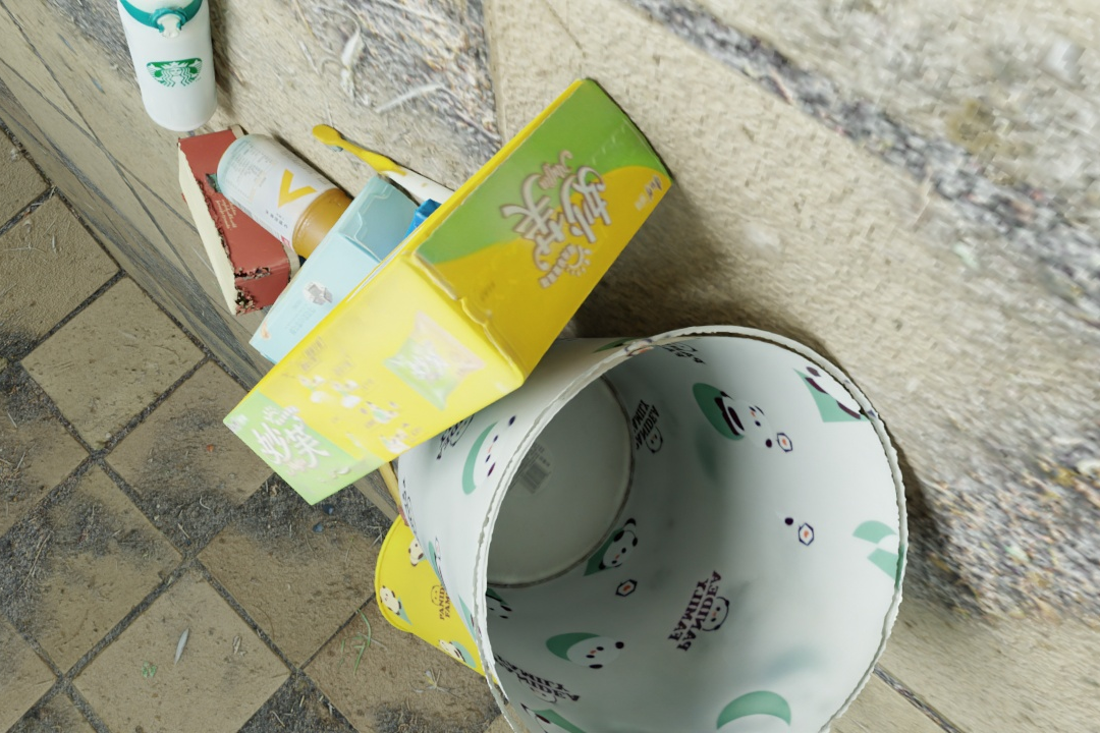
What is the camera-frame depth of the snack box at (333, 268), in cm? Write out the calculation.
Opposite edges: (401, 190), (268, 359)
Actual size across the line of sight ≈ 16.9 cm
Size in pixels = sqrt((401 - 268)^2 + (359 - 190)^2) = 215 px
Focal length ≈ 930 px
Depth = focal length * actual size / size in pixels = 930 * 16.9 / 215 = 73.1 cm
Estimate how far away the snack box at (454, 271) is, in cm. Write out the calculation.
Opposite edges: (287, 483), (644, 135)
Actual size across the line of sight ≈ 24.8 cm
Size in pixels = sqrt((644 - 287)^2 + (483 - 135)^2) = 499 px
Depth = focal length * actual size / size in pixels = 930 * 24.8 / 499 = 46.2 cm
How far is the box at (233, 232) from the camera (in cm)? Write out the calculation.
Opposite edges: (204, 134), (271, 305)
Actual size across the line of sight ≈ 17.8 cm
Size in pixels = sqrt((271 - 204)^2 + (305 - 134)^2) = 184 px
Depth = focal length * actual size / size in pixels = 930 * 17.8 / 184 = 90.0 cm
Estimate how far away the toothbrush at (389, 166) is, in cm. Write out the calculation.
Opposite edges: (312, 132), (446, 201)
Actual size across the line of sight ≈ 10.9 cm
Size in pixels = sqrt((446 - 312)^2 + (201 - 132)^2) = 151 px
Depth = focal length * actual size / size in pixels = 930 * 10.9 / 151 = 67.1 cm
